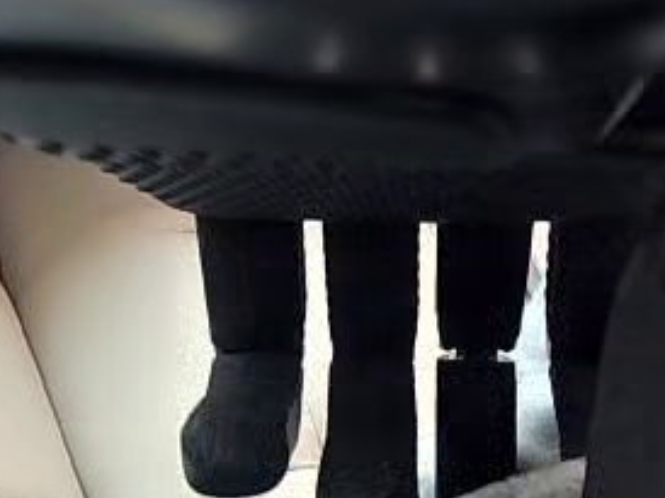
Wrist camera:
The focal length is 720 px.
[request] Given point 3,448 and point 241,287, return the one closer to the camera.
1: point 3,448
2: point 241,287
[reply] 2
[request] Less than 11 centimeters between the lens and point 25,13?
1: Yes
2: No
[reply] 1
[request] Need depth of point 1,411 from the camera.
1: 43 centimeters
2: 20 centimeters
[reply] 1
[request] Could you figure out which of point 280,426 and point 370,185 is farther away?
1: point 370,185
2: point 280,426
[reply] 2
